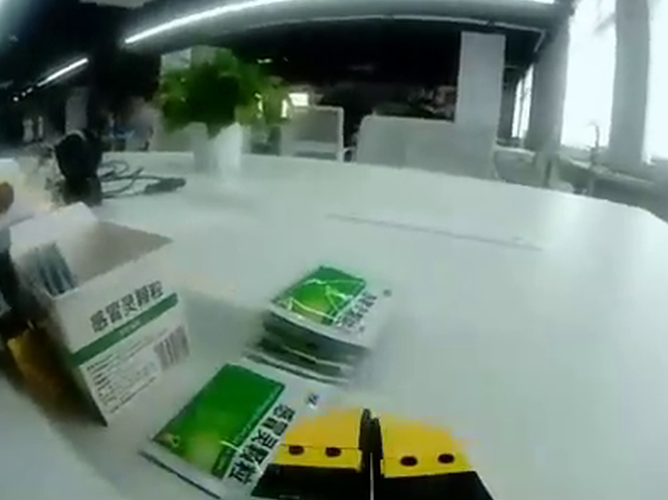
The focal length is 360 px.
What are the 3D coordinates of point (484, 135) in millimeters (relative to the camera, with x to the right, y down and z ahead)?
(487, -378, 1059)

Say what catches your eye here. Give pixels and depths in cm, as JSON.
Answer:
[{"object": "flat green-and-white sachet", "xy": [224, 419], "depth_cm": 15.4}, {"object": "box", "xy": [114, 323], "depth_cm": 14.5}]

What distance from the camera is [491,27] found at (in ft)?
11.418

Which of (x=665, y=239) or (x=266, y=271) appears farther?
(x=665, y=239)

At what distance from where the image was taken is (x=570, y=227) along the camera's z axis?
51.3 centimetres

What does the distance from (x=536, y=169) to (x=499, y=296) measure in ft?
8.709

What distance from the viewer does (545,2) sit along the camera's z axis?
2635 mm

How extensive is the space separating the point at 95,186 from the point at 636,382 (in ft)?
2.483

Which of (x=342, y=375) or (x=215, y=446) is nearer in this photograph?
(x=215, y=446)

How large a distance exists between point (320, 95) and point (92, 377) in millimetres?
4718

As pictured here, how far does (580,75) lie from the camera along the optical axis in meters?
2.476

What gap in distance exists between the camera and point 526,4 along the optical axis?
9.126ft

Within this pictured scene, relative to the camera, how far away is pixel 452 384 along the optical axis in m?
0.187

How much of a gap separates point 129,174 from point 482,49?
4219 mm

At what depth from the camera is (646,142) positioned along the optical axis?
4.548 ft

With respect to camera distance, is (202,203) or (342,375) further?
(202,203)

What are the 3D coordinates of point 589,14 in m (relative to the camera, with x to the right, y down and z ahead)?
(2.277, -2.222, 2.139)

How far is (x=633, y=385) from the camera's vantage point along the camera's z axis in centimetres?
15.8
